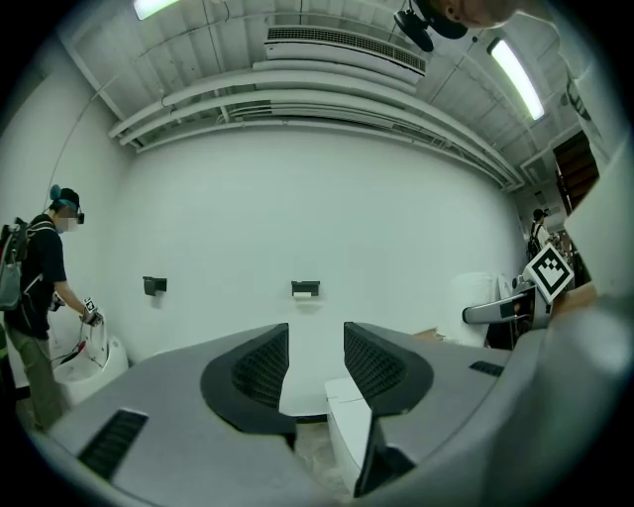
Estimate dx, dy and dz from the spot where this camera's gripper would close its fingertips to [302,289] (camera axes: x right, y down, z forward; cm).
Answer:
(-11.0, 19.3, 83.8)

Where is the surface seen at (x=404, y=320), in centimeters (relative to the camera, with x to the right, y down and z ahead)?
(69.3, 55.4, 104.4)

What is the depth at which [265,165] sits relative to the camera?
1.14m

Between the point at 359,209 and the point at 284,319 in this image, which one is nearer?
the point at 284,319

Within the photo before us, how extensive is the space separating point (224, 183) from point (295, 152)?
678 millimetres

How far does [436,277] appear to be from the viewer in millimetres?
1142

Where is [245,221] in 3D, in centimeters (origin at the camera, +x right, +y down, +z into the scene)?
(-54.8, -22.8, 104.4)

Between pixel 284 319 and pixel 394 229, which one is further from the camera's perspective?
pixel 394 229

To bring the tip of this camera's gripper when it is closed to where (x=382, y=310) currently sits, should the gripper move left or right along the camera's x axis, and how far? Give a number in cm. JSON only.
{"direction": "right", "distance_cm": 47.9}

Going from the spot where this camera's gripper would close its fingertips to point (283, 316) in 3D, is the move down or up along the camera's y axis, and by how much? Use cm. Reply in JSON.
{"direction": "down", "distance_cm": 38.9}

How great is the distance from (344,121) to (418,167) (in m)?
0.97

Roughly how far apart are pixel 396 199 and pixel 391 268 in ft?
2.08

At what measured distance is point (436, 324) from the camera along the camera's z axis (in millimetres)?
1071

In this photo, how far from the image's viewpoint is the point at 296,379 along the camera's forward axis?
880 millimetres

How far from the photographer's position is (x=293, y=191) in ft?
3.68

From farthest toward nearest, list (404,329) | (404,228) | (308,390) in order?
1. (404,228)
2. (404,329)
3. (308,390)

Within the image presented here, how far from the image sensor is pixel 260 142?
1.18m

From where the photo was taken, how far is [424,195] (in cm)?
127.9

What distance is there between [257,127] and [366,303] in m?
1.94

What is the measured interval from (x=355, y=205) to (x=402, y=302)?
0.87 metres

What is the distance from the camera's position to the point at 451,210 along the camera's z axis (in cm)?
130.4

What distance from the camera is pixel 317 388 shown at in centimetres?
88.3

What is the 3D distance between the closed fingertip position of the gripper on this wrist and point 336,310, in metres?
0.97

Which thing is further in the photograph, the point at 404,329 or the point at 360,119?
the point at 360,119

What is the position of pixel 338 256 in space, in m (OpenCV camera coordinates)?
(0.143, 0.038, 1.065)

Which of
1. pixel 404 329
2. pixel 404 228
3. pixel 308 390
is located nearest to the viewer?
pixel 308 390

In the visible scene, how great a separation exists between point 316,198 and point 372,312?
3.176 ft
